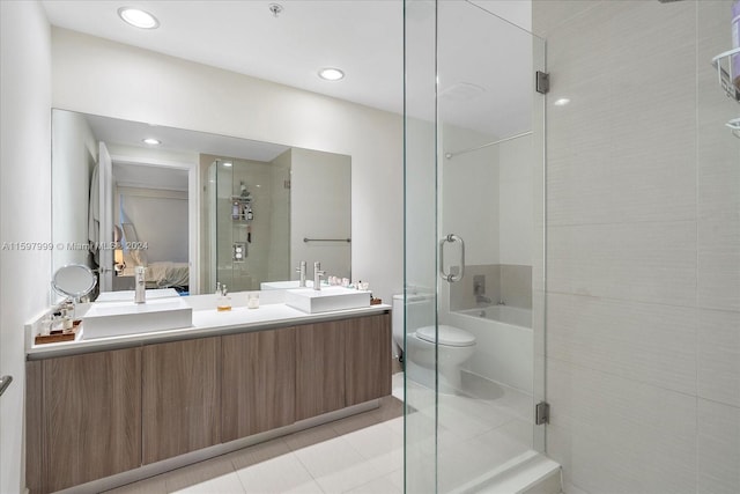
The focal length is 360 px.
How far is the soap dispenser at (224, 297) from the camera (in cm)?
258.2
